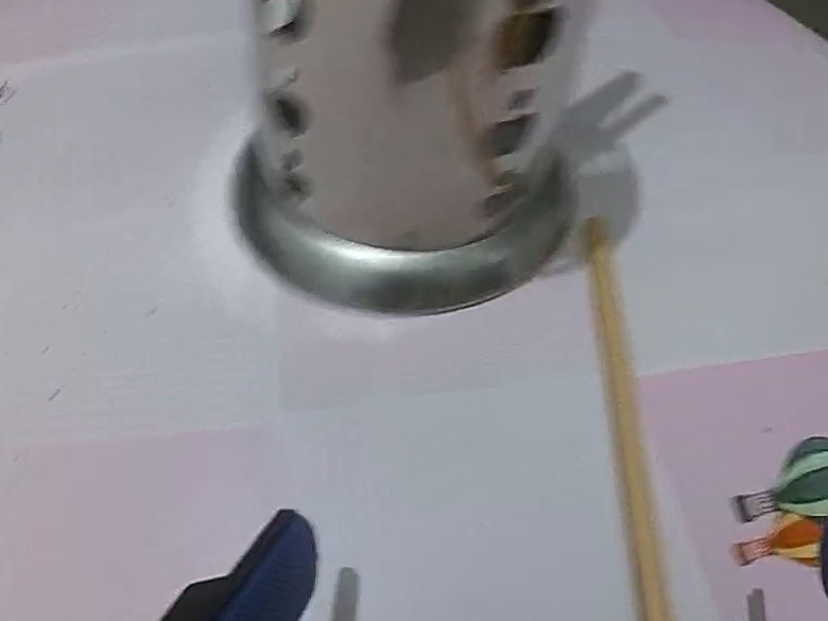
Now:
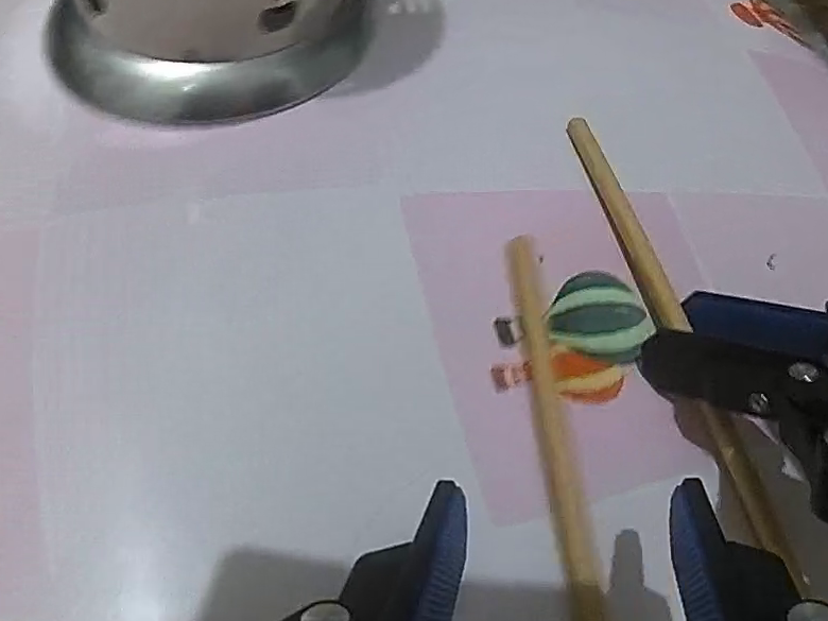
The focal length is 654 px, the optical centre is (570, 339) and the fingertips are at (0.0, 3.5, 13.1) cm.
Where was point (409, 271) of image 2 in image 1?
[652, 454]
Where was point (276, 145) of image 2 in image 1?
[506, 333]
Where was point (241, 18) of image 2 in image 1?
[458, 206]
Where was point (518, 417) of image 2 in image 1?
[761, 588]
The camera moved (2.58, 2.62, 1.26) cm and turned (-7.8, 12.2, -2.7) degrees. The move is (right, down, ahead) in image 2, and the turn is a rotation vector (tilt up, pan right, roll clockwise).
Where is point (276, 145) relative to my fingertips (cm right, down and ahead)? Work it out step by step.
Match in image 1: (506, 333)
Lens distortion: too large to triangulate
Depth ≈ 16.7 cm
Right of the camera ≈ -8.4 cm
Down from the camera ≈ -5.5 cm
From the fingertips = (right, down, depth) - fingertips = (-8.4, -5.5, 16.7) - (0.0, 3.5, 13.1) = (-8.4, -9.0, 3.6) cm
If I closed now, would that point be between the fingertips? no
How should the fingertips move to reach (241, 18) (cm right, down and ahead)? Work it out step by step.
Match in image 1: (458, 206)
Lens distortion: too large to triangulate
Depth ≈ 14.5 cm
Right of the camera ≈ -8.9 cm
Down from the camera ≈ -8.7 cm
From the fingertips = (right, down, depth) - fingertips = (-8.9, -8.7, 14.5) - (0.0, 3.5, 13.1) = (-8.9, -12.2, 1.4) cm
If I closed now, would that point be between the fingertips? no
